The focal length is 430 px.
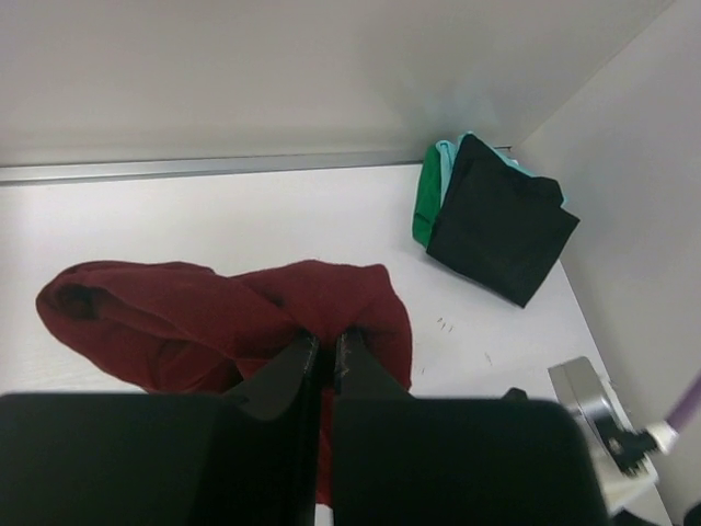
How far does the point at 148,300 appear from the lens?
0.13m

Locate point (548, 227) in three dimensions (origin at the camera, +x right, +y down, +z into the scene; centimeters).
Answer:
(32.3, -6.5, 70.0)

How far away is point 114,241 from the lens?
57.1 centimetres

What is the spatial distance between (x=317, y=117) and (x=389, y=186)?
0.19 m

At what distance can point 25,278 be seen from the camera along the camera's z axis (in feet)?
1.71

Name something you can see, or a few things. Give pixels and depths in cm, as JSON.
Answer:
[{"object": "maroon shirt", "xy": [164, 318], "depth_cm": 13.0}]

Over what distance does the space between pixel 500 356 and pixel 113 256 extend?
23.27 inches

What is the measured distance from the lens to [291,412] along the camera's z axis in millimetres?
66

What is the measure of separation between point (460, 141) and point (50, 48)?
0.57 meters

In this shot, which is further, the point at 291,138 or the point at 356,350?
the point at 291,138

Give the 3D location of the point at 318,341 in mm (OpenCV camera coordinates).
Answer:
(-9, 20, 116)

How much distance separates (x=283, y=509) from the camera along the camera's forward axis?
0.201 feet

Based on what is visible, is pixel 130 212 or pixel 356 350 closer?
pixel 356 350

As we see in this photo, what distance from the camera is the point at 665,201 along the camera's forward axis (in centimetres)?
64.9

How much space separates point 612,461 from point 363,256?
492 mm

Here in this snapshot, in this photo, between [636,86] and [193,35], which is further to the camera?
[636,86]

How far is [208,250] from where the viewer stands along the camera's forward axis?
1.992ft

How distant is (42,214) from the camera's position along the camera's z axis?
1.821ft
